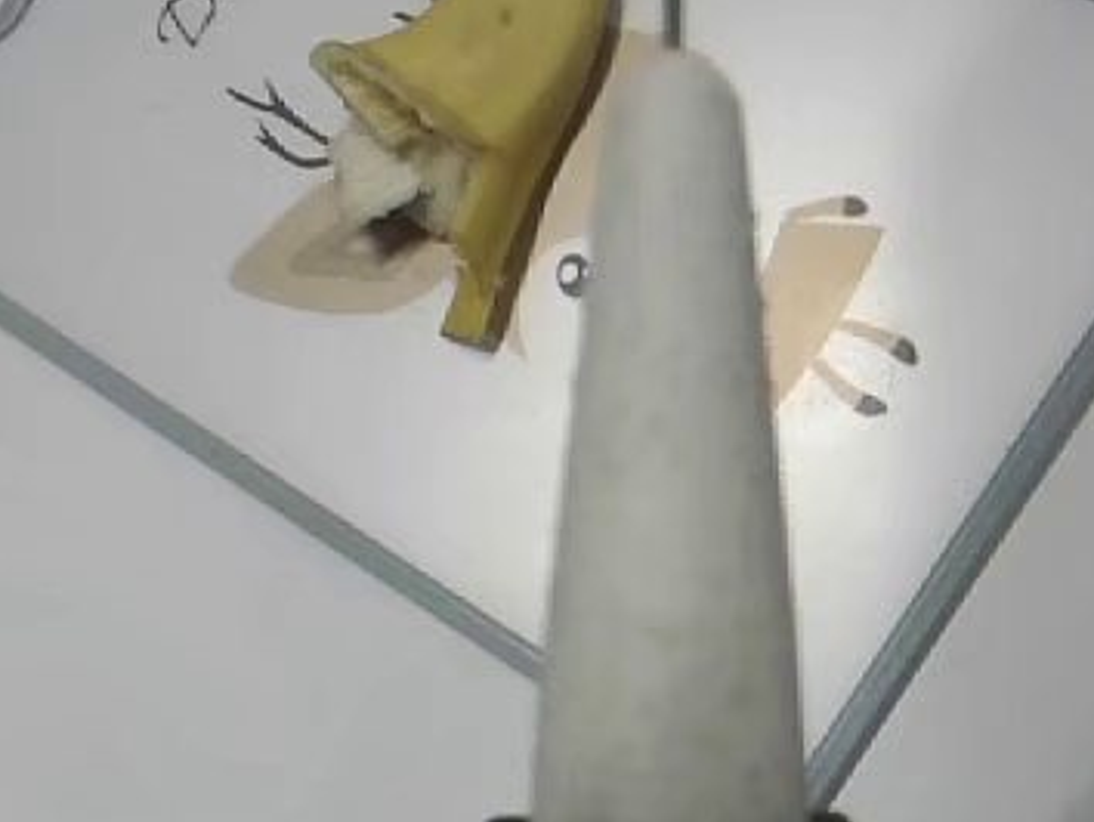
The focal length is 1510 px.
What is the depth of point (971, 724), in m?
0.38
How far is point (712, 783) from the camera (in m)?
0.10
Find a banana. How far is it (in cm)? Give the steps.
Position in the image: (465, 97)
Edges: (314, 60), (561, 149)
Apparent span = sqrt((561 - 314)^2 + (149 - 60)^2) = 263 px
True span ≈ 6.3 cm
Distance = focal length * true span / apparent span = 1510 * 6.3 / 263 = 36.2 cm
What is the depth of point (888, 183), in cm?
37.7
